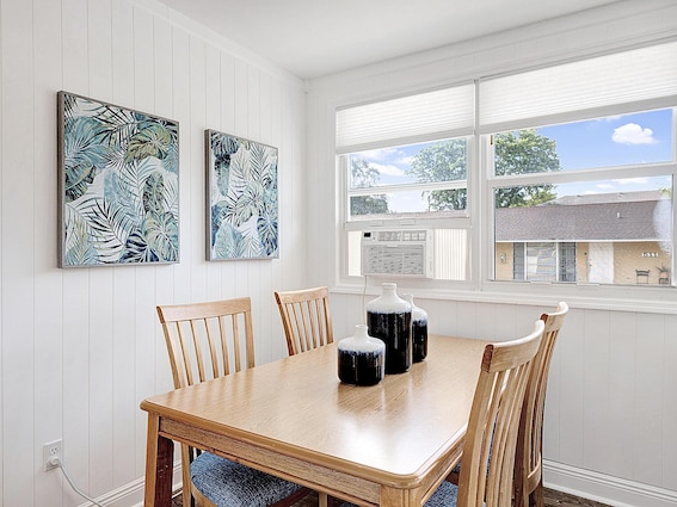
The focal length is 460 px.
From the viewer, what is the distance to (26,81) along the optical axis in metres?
1.82

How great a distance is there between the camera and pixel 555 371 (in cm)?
251

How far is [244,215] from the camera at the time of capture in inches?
113

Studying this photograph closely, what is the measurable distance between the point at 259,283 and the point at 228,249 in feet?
1.26

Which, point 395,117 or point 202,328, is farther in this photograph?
point 395,117

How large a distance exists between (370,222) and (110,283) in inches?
69.5

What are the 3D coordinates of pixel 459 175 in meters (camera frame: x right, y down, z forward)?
(0.77, -0.49, 2.93)

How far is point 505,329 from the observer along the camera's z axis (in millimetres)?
2654

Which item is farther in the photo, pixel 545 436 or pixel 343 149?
pixel 343 149

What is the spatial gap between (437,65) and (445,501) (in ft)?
8.16

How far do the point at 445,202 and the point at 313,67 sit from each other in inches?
52.4

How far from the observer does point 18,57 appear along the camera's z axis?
1.80 meters

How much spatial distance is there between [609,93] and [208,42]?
87.5 inches

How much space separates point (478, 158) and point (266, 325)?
68.7 inches

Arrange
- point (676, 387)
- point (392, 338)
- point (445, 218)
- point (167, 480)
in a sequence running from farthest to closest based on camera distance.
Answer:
point (445, 218) → point (676, 387) → point (392, 338) → point (167, 480)

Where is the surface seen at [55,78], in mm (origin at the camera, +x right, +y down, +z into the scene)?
(-1209, -750, 1919)

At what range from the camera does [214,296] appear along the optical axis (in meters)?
2.70

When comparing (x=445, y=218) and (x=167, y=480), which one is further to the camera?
(x=445, y=218)

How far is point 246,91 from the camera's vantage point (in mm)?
2931

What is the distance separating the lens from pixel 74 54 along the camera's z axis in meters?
1.99

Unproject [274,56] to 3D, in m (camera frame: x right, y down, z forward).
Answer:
(-0.43, -1.31, 3.03)

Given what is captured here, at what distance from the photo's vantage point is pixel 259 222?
2.99 metres

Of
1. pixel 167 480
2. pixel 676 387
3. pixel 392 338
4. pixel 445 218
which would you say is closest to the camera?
pixel 167 480
